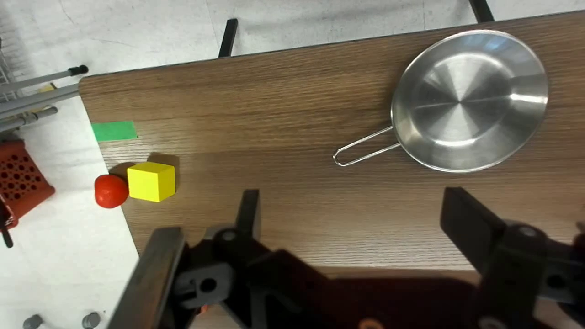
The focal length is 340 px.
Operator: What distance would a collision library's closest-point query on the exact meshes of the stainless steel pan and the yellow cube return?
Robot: 7.9 inches
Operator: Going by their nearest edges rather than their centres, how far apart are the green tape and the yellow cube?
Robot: 1.2 inches
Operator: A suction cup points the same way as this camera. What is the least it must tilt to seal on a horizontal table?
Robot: 24 deg
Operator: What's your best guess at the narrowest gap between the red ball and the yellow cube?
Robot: 0.6 inches
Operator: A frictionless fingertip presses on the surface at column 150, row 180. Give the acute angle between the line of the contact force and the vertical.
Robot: 2 deg
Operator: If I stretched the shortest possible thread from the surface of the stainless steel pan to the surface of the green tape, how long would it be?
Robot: 9.7 inches
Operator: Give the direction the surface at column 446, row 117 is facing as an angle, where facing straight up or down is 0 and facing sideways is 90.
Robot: 2 deg
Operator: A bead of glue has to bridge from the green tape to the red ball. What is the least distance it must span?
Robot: 1.6 inches
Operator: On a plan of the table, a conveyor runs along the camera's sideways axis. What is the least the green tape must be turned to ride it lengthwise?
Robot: 6 deg
